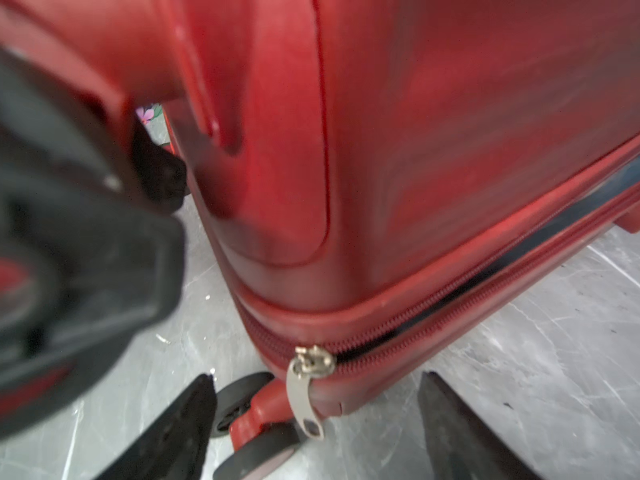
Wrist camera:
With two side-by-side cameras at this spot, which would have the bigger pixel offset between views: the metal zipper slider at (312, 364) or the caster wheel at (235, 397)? the metal zipper slider
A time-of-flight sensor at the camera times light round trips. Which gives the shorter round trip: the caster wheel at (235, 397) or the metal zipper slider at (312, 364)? the metal zipper slider
